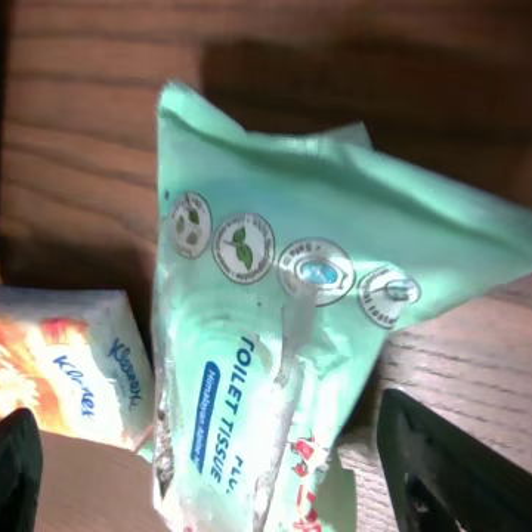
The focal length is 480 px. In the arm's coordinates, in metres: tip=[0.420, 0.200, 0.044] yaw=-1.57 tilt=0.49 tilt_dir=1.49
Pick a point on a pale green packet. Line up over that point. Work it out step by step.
Pale green packet: pixel (328, 244)
Going straight down, the gripper lands at: (227, 396)
Gap right in the picture ≈ 0.017 m
Gap up in the picture ≈ 0.036 m
Picture right, in the arm's axes = (cos(yaw), sin(yaw)) = (cos(-1.57), sin(-1.57)) = (0.001, -1.000)
Picture up, in the arm's axes = (-sin(yaw), cos(yaw)) = (1.000, 0.001)
Move = gap right · picture right + gap up · picture up = 0.017 · (0.001, -1.000) + 0.036 · (1.000, 0.001) = (0.036, -0.017) m
New position = tip + move = (0.420, 0.200) + (0.036, -0.017) = (0.456, 0.183) m
Length of the move = √(0.036² + (-0.017)²) = 0.040 m
Lined up before the move (within 0.02 m)? 0.040 ≥ 0.02, so no
